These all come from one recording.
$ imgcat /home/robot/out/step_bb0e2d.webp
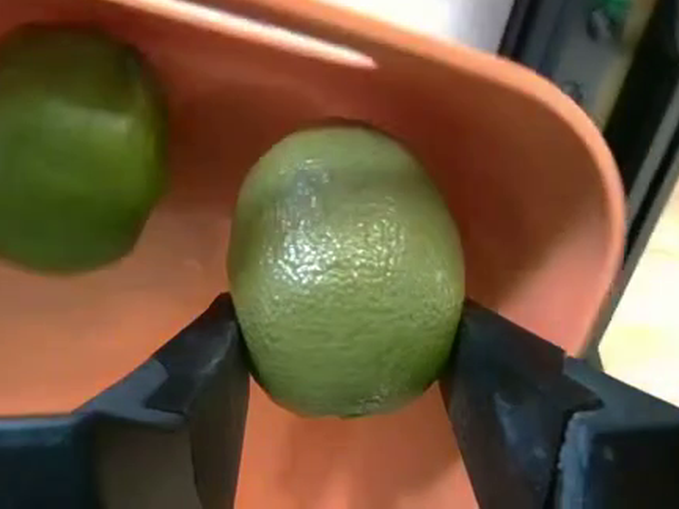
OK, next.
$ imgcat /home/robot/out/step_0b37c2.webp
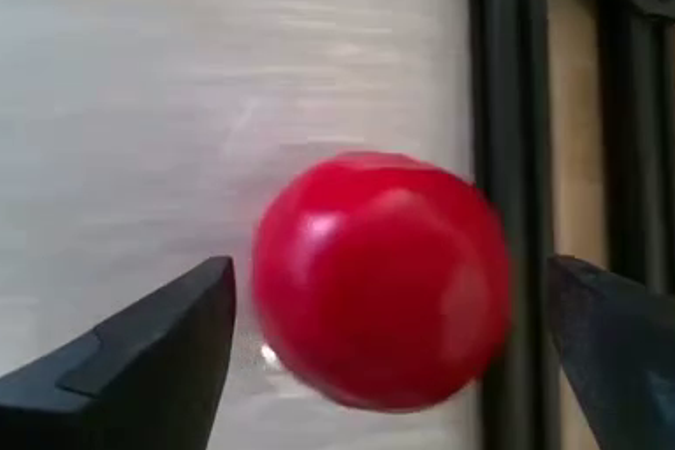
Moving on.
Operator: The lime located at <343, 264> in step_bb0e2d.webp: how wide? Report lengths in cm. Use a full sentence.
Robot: Side to side, the width of the lime located at <343, 264> in step_bb0e2d.webp is about 4.1 centimetres.
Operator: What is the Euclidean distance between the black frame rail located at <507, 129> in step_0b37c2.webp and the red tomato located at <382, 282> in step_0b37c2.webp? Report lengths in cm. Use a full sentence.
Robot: The red tomato located at <382, 282> in step_0b37c2.webp lies at a distance from the black frame rail located at <507, 129> in step_0b37c2.webp of about 8.8 centimetres.
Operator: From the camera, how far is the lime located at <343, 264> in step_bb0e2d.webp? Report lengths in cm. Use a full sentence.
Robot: Relative to the camera, the lime located at <343, 264> in step_bb0e2d.webp sits at a depth of 8.1 centimetres.
